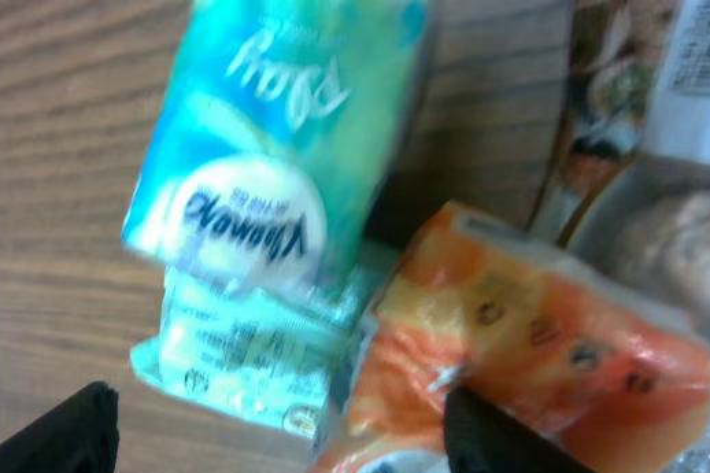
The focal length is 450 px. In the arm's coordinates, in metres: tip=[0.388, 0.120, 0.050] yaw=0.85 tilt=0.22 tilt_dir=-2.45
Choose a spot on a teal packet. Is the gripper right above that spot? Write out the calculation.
Teal packet: at (243, 355)
Going straight down, the gripper lands at: (317, 324)
Gap right in the picture: about -0.022 m
Gap up in the picture: about -0.013 m
Picture right, in the arm's axes = (cos(yaw), sin(yaw)) = (cos(0.85), sin(0.85)) = (0.660, 0.751)
Picture up, in the arm's axes = (-sin(yaw), cos(yaw)) = (-0.751, 0.660)
Move = gap right * picture right + gap up * picture up = -0.022 * (0.660, 0.751) + (-0.013) * (-0.751, 0.660) = (-0.005, -0.025) m
New position = tip + move = (0.388, 0.120) + (-0.005, -0.025) = (0.383, 0.095) m
Distance to move = sqrt((-0.005)^2 + (-0.025)^2) = 0.025 m
Lined up (within 0.02 m)? 0.025 >= 0.02, so no
